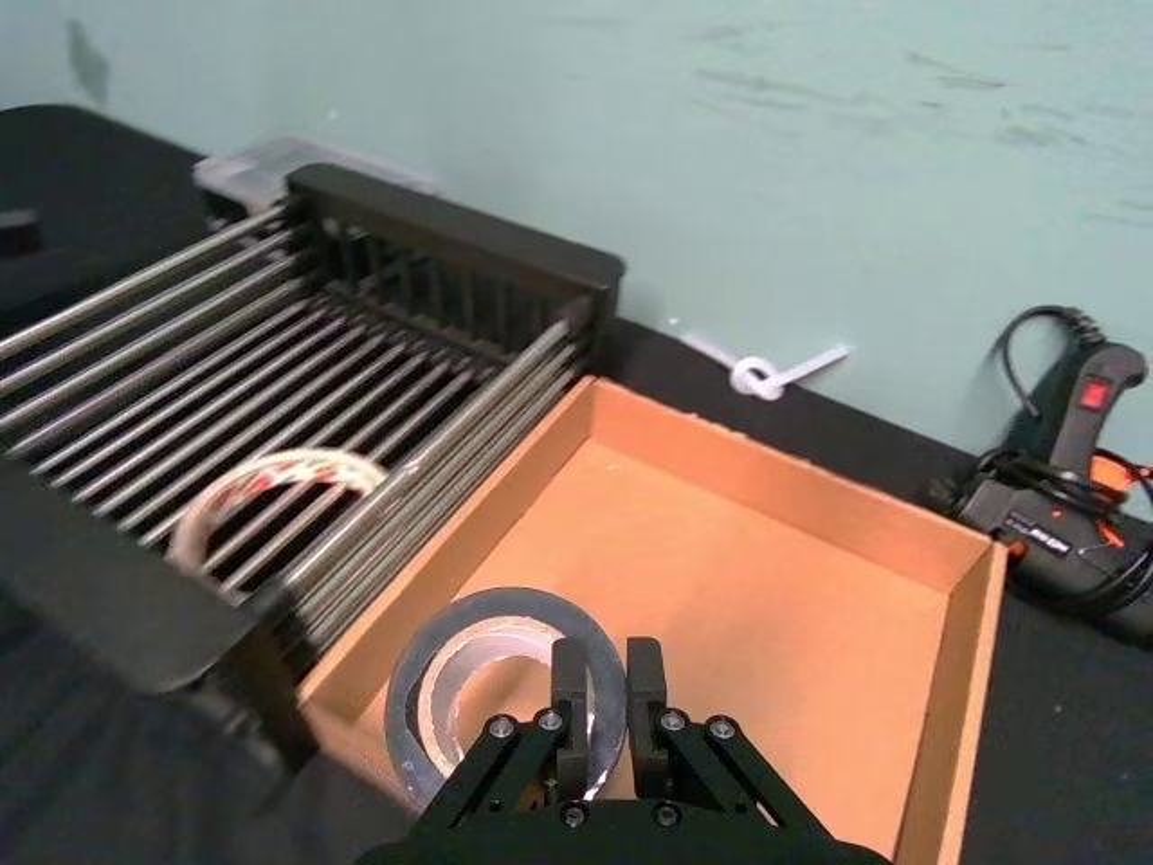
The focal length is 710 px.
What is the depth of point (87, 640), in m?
0.190
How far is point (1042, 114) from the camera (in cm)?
28.4
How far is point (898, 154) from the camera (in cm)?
32.2
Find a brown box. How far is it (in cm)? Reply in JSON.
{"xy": [822, 611], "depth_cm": 30.9}
